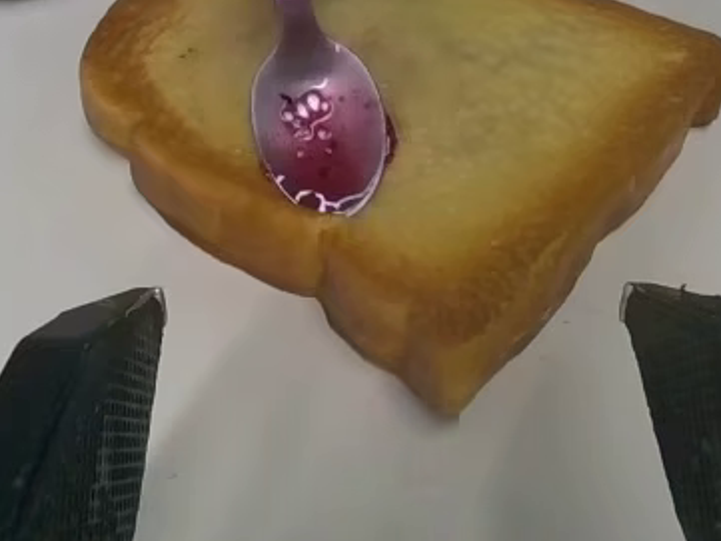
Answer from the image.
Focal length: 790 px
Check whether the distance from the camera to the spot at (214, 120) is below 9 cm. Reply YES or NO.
NO
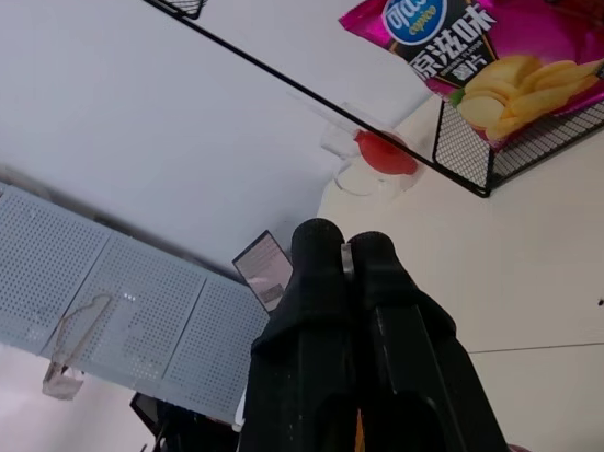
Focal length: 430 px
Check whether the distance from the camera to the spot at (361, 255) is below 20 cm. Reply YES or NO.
YES
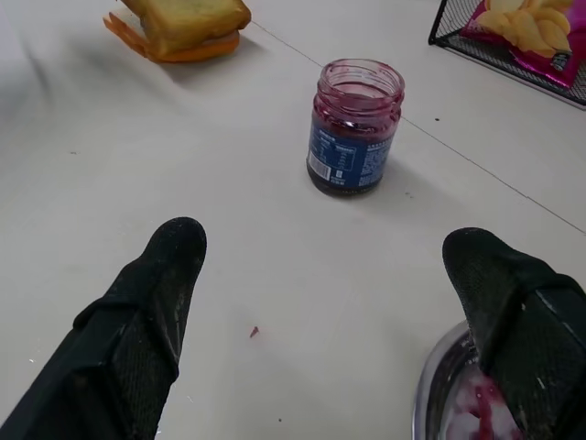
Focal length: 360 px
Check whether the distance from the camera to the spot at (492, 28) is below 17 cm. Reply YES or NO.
NO
